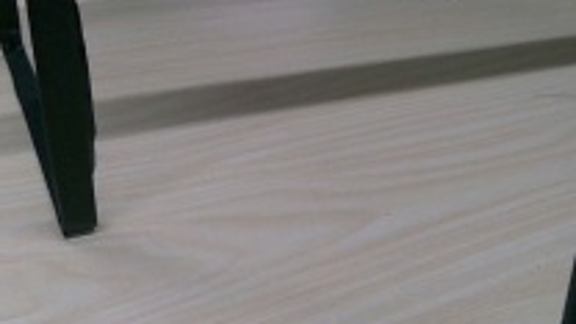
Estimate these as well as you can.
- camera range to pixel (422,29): 0.44 meters
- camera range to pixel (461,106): 0.33 meters
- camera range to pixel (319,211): 0.23 meters
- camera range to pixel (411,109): 0.32 meters
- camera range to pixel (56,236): 0.20 meters
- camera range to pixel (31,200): 0.22 meters
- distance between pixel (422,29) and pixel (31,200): 0.30 meters
